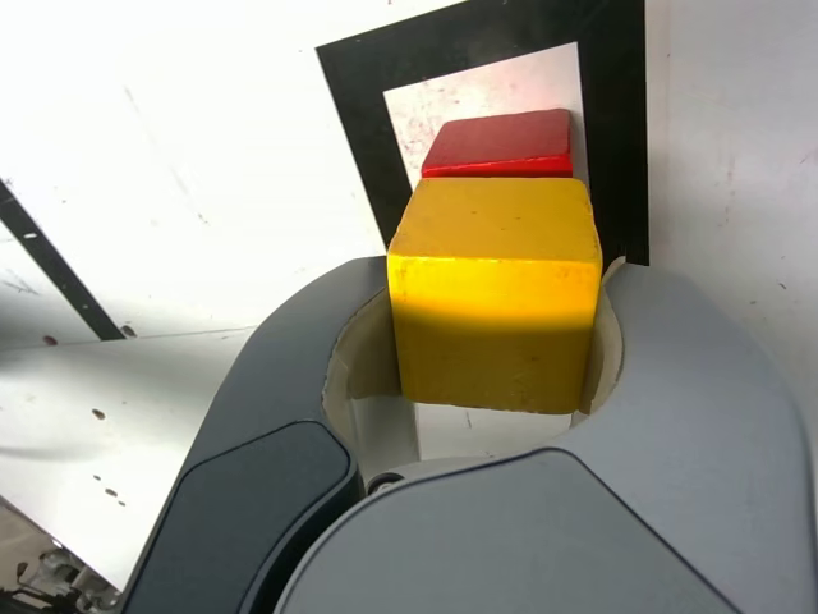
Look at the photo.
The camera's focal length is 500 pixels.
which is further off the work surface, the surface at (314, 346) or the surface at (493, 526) The surface at (493, 526) is higher.
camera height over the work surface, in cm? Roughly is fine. It's 17 centimetres up.
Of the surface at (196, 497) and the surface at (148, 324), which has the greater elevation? It's the surface at (196, 497).
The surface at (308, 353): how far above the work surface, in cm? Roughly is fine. Its height is 11 centimetres.
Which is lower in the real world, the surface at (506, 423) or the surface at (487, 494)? It's the surface at (506, 423).
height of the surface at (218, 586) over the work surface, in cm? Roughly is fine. It's 15 centimetres up.
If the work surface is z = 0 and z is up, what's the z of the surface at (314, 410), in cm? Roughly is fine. It's 12 centimetres up.
